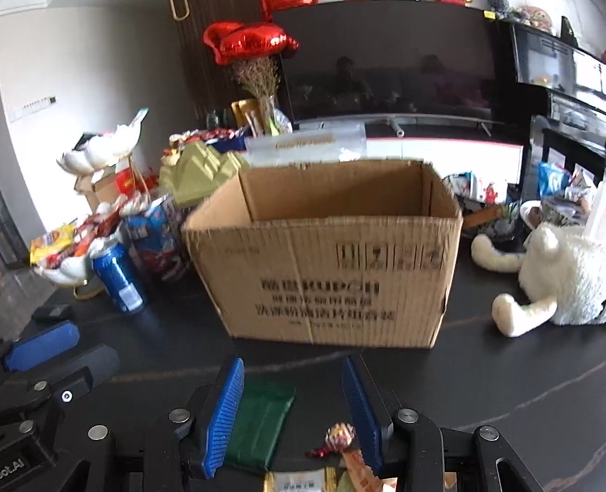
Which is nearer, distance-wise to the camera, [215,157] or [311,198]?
[311,198]

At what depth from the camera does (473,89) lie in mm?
1224

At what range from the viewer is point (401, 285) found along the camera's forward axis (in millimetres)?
221

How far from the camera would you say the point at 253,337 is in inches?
12.22

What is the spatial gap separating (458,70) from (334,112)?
0.770 m

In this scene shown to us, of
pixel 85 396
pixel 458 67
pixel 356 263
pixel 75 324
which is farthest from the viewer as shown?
pixel 458 67

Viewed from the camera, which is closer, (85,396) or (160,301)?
(85,396)

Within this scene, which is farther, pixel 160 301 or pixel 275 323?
pixel 160 301

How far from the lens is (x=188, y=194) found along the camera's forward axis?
19.21 inches

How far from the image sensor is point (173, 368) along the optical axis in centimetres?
28.9

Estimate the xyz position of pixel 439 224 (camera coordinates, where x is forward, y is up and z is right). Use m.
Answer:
(0.183, 0.018, 0.095)

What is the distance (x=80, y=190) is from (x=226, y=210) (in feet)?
7.521

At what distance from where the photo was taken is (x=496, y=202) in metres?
0.387

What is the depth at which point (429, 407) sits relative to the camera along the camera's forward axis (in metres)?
0.209

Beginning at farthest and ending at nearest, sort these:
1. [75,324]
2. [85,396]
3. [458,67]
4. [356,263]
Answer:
[458,67] > [75,324] > [85,396] > [356,263]

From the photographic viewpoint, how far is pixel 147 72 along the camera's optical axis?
246.9 centimetres

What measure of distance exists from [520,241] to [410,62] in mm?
1324

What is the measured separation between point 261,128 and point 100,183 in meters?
1.460

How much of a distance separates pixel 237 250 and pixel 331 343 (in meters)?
0.141

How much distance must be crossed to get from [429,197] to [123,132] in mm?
531

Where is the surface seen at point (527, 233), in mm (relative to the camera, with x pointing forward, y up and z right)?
(399, 38, 404)

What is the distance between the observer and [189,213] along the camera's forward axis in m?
0.482

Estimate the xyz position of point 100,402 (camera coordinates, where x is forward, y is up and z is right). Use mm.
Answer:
(247, -186, -254)
